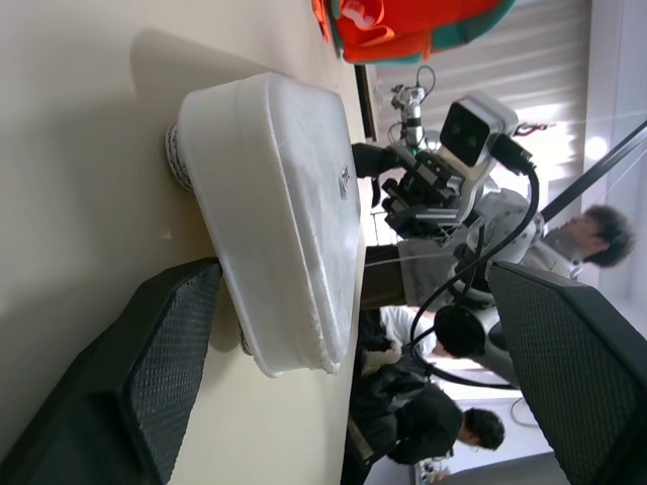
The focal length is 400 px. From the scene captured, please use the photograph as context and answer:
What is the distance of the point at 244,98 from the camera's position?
8.3 cm

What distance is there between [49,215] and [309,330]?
61 millimetres

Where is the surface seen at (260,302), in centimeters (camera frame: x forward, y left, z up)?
(9.7, 1.5, -1.4)

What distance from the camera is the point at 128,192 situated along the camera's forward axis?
84 mm

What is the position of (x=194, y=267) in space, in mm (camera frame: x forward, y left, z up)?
(85, 28, -5)

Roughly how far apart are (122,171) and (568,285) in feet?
0.304

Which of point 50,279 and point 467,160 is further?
point 467,160

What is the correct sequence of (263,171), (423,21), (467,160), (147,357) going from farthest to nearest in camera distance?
(423,21) > (467,160) > (263,171) > (147,357)

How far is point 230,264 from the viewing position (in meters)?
0.093

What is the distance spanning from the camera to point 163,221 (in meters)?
0.094

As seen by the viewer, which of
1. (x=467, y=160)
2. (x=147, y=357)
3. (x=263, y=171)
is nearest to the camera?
(x=147, y=357)

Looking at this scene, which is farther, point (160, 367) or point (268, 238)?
point (268, 238)

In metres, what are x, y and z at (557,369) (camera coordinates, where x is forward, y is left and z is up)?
(0.073, -0.044, -0.023)

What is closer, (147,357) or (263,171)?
(147,357)

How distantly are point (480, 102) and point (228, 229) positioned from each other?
0.274m

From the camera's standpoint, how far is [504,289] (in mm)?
95

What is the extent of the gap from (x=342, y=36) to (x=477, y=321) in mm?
347

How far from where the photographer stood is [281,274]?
0.094 meters

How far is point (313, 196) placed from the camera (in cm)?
9.7

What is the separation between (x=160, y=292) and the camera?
0.074m

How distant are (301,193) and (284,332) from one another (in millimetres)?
36

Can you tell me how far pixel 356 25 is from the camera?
17.01 inches

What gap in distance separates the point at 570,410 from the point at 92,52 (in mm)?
113
